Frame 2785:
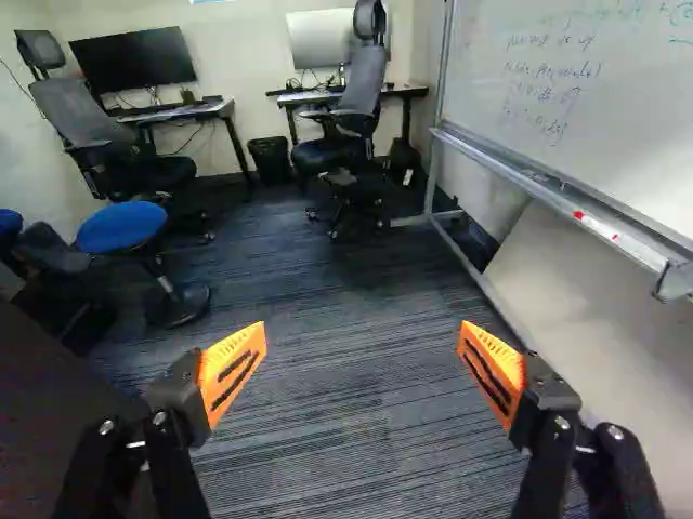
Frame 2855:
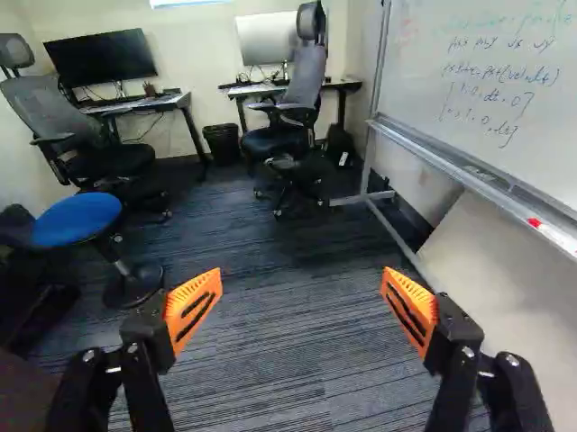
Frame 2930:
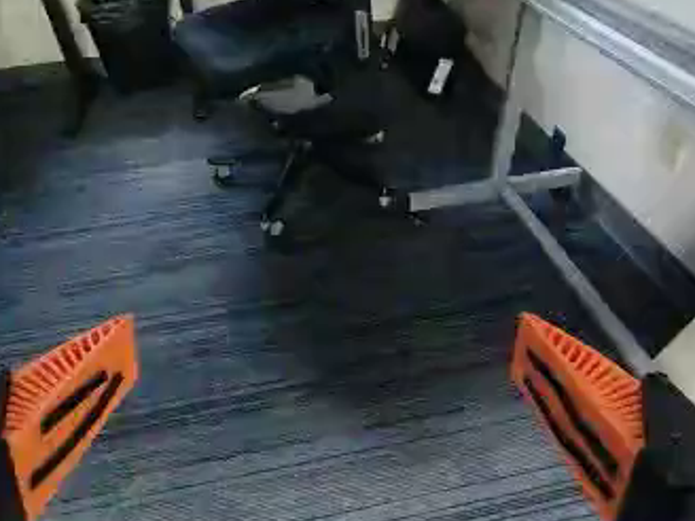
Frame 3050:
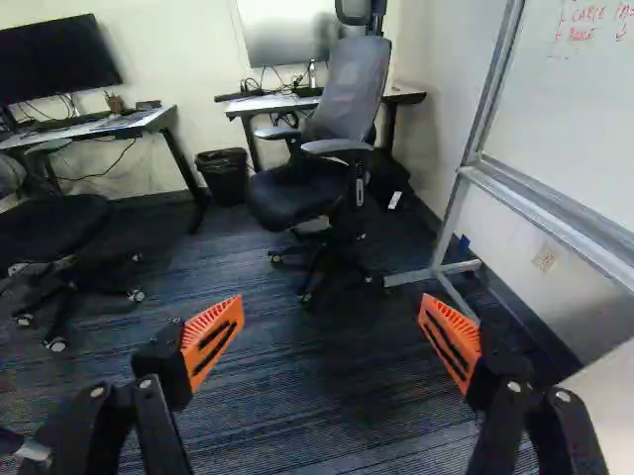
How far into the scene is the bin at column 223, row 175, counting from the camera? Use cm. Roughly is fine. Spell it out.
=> One hundred eighty-one centimetres
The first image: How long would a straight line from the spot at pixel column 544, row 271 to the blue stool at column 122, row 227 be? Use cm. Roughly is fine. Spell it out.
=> One hundred seventy-one centimetres
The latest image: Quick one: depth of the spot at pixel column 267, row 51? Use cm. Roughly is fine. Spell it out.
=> One hundred forty-seven centimetres
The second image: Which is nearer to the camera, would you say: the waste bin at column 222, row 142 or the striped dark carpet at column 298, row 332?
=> The striped dark carpet
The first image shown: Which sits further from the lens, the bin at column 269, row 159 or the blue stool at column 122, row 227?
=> The bin
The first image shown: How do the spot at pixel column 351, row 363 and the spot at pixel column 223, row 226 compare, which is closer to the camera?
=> The spot at pixel column 351, row 363
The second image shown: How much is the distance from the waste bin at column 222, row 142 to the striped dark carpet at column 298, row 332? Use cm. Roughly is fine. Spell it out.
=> Two hundred nine centimetres
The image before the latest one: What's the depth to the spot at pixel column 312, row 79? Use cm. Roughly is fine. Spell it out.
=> One hundred thirty-two centimetres
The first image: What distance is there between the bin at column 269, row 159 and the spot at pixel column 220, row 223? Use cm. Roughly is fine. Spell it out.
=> Eighty-two centimetres
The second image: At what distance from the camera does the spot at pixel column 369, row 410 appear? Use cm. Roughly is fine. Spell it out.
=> Seventy-eight centimetres
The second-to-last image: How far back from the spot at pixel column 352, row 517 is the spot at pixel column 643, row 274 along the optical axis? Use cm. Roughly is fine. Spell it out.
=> Forty centimetres
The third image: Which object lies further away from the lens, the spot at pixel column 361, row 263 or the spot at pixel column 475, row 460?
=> The spot at pixel column 361, row 263
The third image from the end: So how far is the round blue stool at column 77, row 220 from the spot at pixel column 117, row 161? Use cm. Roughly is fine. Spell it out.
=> Seventy-nine centimetres
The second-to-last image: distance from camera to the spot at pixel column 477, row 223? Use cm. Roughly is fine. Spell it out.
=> One hundred fifty-two centimetres
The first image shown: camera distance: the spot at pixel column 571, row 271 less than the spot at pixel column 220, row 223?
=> Yes
